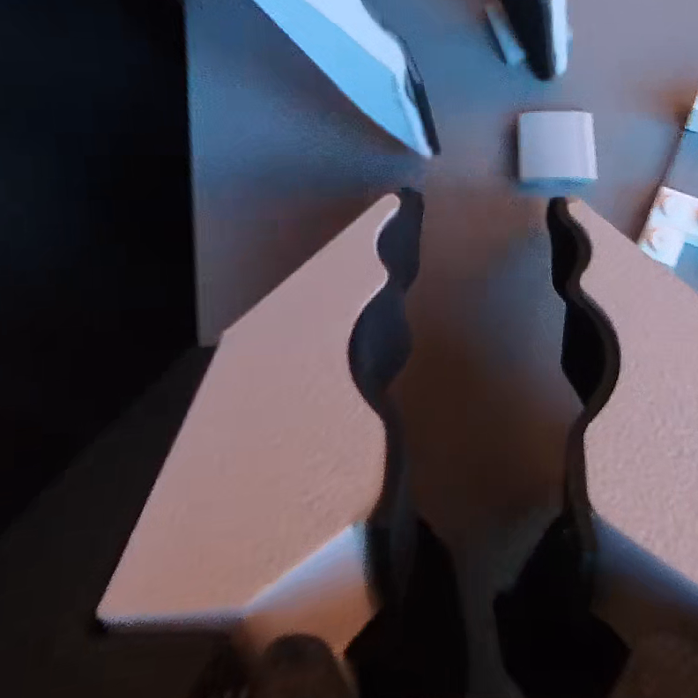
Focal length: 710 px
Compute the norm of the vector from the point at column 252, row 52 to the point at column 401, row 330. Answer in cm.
10.8 cm
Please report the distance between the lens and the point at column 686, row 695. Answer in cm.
5.5 cm
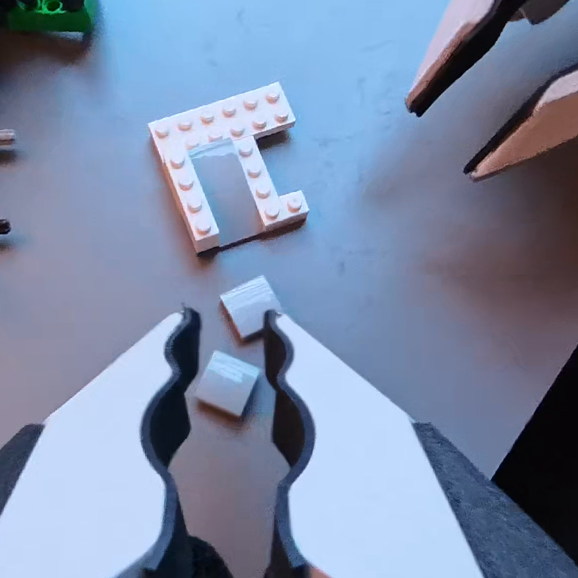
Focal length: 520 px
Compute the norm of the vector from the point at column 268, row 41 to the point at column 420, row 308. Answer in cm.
11.3 cm
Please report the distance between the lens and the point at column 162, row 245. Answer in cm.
17.9 cm
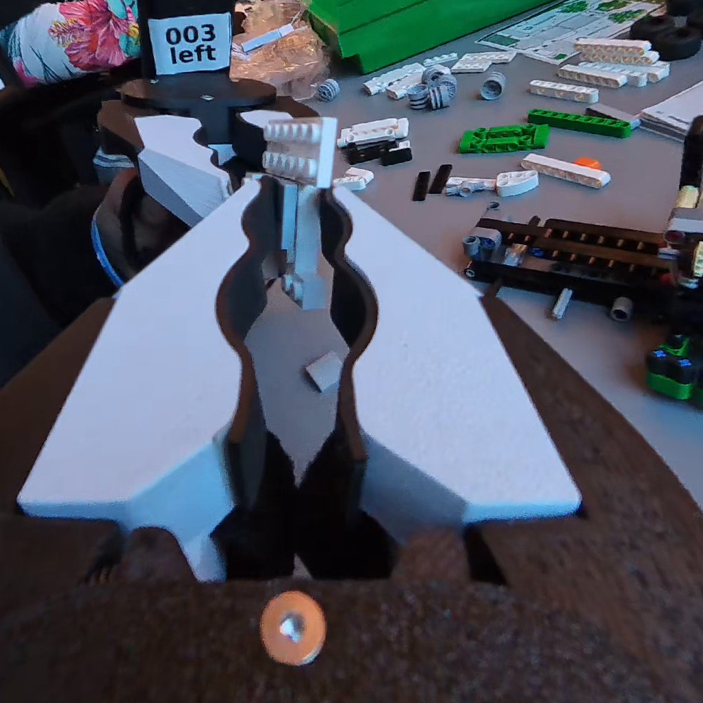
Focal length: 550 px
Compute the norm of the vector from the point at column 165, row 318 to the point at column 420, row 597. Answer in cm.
5.6 cm
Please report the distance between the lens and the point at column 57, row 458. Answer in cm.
6.9 cm
